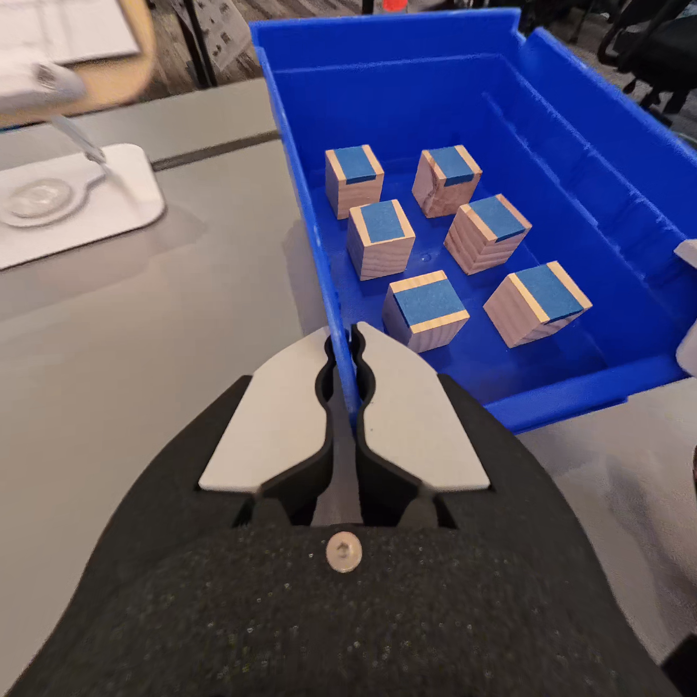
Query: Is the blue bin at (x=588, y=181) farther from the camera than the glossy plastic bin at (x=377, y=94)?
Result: No.
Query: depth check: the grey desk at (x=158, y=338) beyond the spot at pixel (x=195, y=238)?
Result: No.
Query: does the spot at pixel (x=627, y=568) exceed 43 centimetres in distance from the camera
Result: No.
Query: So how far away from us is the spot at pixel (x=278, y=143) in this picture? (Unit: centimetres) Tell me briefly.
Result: The z-distance from the camera to the spot at pixel (x=278, y=143) is 39.0 centimetres.
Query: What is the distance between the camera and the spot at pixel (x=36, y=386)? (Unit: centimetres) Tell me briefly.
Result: In camera coordinates, the spot at pixel (x=36, y=386) has a depth of 22.9 centimetres.
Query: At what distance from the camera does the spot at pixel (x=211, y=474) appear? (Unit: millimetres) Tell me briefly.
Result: The z-distance from the camera to the spot at pixel (x=211, y=474) is 65 millimetres.
